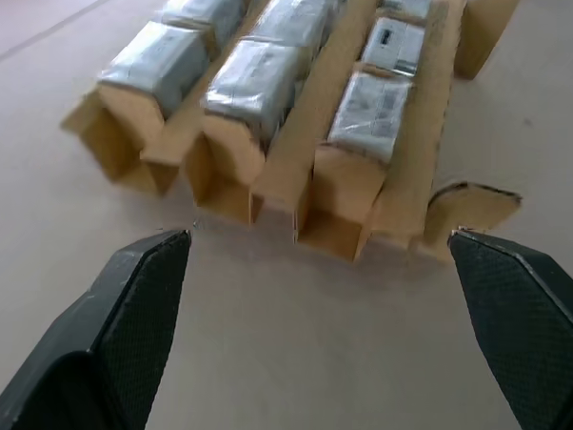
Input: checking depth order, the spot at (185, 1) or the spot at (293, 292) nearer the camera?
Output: the spot at (293, 292)
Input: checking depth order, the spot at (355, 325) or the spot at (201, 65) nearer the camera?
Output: the spot at (355, 325)
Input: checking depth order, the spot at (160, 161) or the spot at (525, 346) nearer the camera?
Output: the spot at (525, 346)
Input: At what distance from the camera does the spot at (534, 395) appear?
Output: 2.6 inches
